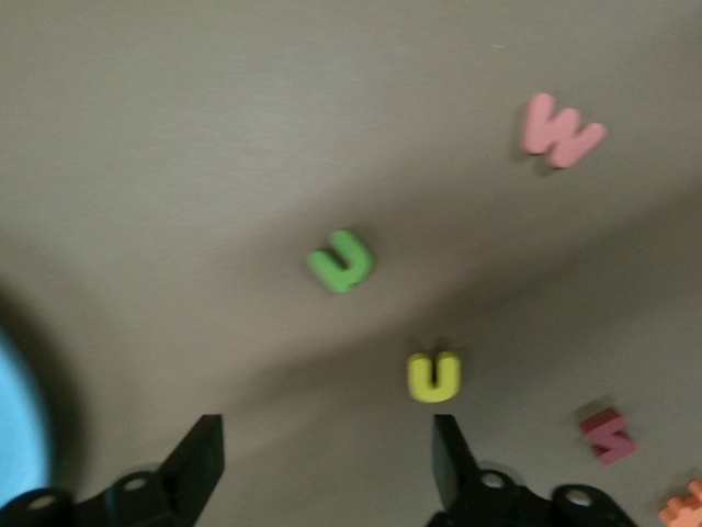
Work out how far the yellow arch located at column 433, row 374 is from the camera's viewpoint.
21.7 centimetres, roughly.
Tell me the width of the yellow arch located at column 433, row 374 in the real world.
About 2.6 centimetres, judging by the image.
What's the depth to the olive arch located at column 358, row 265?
It's 19.7 centimetres away.
